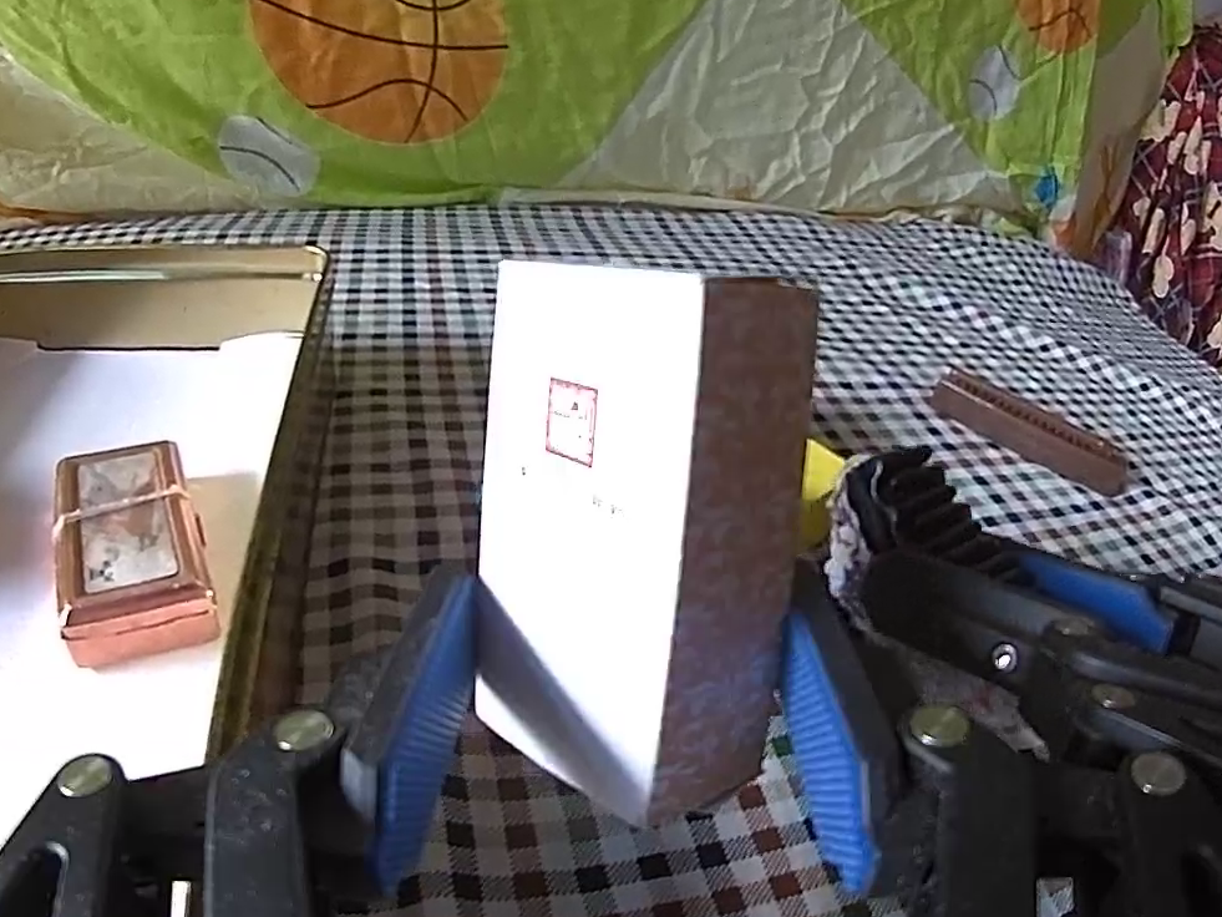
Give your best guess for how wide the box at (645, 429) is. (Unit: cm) 4.4
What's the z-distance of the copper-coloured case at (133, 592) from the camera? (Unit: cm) 15.2
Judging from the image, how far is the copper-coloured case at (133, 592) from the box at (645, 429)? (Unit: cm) 14.3
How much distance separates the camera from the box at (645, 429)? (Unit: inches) 3.5
